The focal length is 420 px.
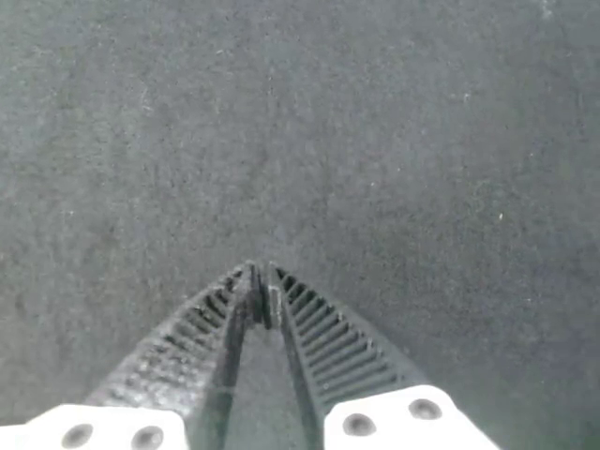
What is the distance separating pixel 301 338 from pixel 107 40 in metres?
0.15

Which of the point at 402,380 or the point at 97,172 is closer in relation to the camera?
the point at 402,380

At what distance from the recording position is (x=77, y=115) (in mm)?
173

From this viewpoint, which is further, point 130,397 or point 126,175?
point 126,175

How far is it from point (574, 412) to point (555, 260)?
0.179 feet

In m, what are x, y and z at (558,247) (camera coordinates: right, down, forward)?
(0.099, 0.011, 0.161)

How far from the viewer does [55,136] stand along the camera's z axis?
0.564ft

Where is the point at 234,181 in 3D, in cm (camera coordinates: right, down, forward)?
(-2.4, -1.5, 16.8)

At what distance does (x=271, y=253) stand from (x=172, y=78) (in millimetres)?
83

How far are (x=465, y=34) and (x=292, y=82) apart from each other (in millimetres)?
73

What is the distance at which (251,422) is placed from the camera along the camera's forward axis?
15.3 cm

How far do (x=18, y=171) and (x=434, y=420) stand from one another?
17.3 cm

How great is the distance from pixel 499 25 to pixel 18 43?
200mm

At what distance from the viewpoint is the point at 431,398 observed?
0.08 metres

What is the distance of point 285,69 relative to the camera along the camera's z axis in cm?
17.5

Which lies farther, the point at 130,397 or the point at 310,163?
the point at 310,163

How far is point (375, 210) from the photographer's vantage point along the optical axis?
165 mm

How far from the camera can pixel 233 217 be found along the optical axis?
0.17 metres

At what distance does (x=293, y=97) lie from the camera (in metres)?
0.17

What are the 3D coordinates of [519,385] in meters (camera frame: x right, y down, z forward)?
(0.081, 0.060, 0.154)

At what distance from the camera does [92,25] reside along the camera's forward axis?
7.08 inches
